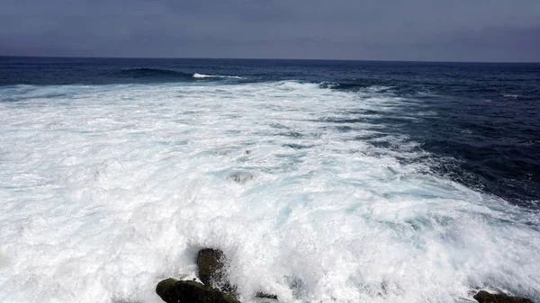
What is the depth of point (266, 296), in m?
5.535
